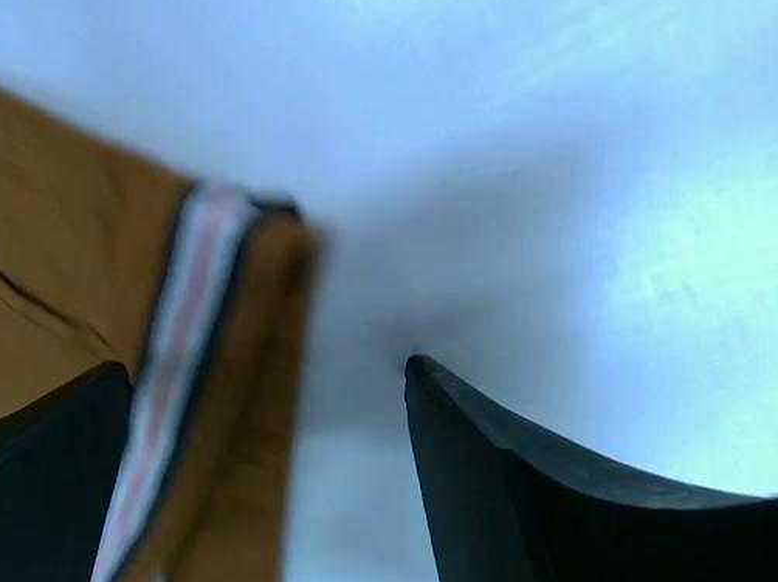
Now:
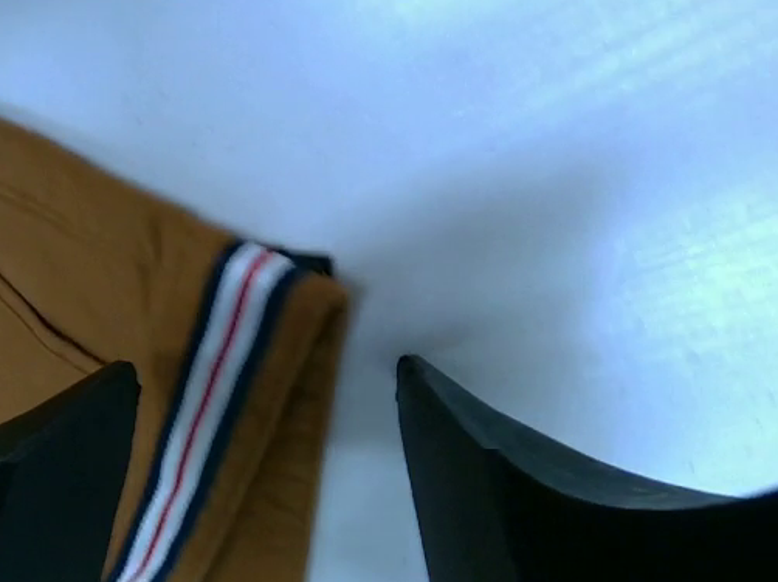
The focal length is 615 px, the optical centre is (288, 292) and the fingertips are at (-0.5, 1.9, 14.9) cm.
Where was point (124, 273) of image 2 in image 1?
[87, 227]
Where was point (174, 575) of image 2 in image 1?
[152, 537]
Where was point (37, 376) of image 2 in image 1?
[4, 340]
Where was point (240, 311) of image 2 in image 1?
[207, 260]
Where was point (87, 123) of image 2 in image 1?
[42, 72]
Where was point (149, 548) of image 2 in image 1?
[125, 509]
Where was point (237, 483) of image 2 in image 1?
[212, 441]
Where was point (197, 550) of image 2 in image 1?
[174, 511]
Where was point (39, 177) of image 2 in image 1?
out of view
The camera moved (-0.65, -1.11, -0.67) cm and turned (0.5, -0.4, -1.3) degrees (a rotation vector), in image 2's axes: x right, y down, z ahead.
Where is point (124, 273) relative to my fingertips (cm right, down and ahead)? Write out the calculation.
Match in image 1: (87, 227)
Lens distortion: small
With the camera's turn undone = (87, 227) rotated by (-0.5, 0.4, 1.3) degrees = (93, 228)
Disparity in y = 228 - 273 = -45 px
Pixels from centre = 228 - 292 = -64 px
Depth = (focal length * move down - pixels from centre * move ahead) / disparity = (615 * (-1.11) - (-64) * (-0.67)) / (-45) = (-682.65 - 42.88) / (-45) = -725.53 / (-45) = 16.1 cm
Right of the camera = (x - centre x) * depth / focal length = (124 - 288) * 16.1 / 615 = -4.3 cm
Down from the camera = (y - centre y) * depth / focal length = (273 - 292) * 16.1 / 615 = -0.5 cm
Offset = (right, down, depth) - fingertips = (-4.3, -0.5, 16.1) - (-0.5, 1.9, 14.9) = (-3.8, -2.4, 1.2) cm
Between the fingers? no
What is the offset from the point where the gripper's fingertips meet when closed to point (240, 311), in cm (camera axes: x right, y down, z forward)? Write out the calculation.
Match in image 1: (207, 260)
Lens distortion: small
With the camera's turn undone = (207, 260) rotated by (-0.5, 0.4, 1.3) degrees = (212, 264)
Disparity in y = 264 - 311 = -47 px
Pixels from centre = 264 - 292 = -28 px
Depth = (focal length * move down - pixels from centre * move ahead) / disparity = (615 * (-1.11) - (-28) * (-0.67)) / (-47) = (-682.65 - 18.76) / (-47) = -701.41 / (-47) = 14.9 cm
Right of the camera = (x - centre x) * depth / focal length = (240 - 288) * 14.9 / 615 = -1.2 cm
Down from the camera = (y - centre y) * depth / focal length = (311 - 292) * 14.9 / 615 = 0.5 cm
Offset = (right, down, depth) - fingertips = (-1.2, 0.5, 14.9) - (-0.5, 1.9, 14.9) = (-0.7, -1.4, 0.0) cm
Between the fingers? maybe
